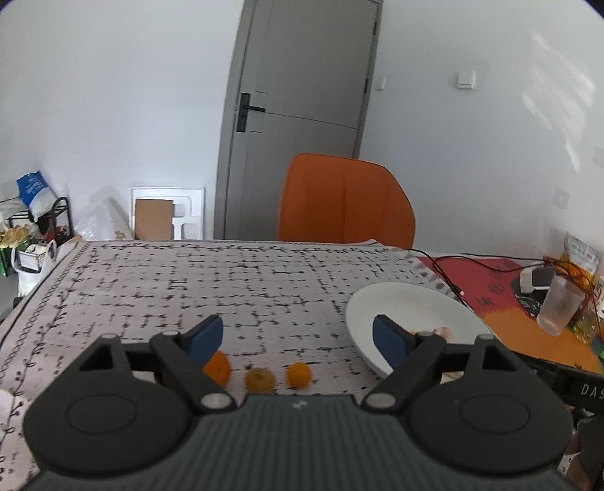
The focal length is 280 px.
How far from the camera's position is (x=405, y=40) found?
1185 mm

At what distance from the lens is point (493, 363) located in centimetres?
7.7

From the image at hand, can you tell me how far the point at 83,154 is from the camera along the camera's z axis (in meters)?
1.267

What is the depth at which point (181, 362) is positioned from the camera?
0.245 feet

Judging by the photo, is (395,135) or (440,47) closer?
(440,47)

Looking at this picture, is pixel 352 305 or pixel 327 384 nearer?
pixel 327 384

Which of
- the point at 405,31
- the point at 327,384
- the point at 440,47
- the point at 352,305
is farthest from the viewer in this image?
the point at 405,31

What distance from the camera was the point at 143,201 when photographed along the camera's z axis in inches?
58.20

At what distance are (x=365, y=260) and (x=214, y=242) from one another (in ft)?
0.946

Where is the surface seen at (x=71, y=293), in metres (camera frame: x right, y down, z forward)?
(-0.315, 0.057, 0.289)

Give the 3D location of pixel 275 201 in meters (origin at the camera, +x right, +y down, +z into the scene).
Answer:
(-0.152, -0.322, 1.778)

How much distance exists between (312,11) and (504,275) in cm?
176.3

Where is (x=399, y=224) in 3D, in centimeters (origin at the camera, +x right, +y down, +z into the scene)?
(32.6, -8.8, 87.0)

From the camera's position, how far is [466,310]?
13.66 inches

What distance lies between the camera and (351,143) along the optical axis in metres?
1.746

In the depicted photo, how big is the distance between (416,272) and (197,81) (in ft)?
5.019

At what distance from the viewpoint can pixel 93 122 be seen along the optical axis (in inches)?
47.65

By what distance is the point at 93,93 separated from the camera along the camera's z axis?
44.25 inches

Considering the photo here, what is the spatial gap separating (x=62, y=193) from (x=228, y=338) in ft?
6.069

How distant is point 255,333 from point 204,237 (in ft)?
5.095

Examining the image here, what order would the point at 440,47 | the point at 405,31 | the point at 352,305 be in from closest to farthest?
1. the point at 352,305
2. the point at 440,47
3. the point at 405,31

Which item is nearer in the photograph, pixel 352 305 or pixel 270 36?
pixel 352 305

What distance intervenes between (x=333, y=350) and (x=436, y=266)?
388 mm
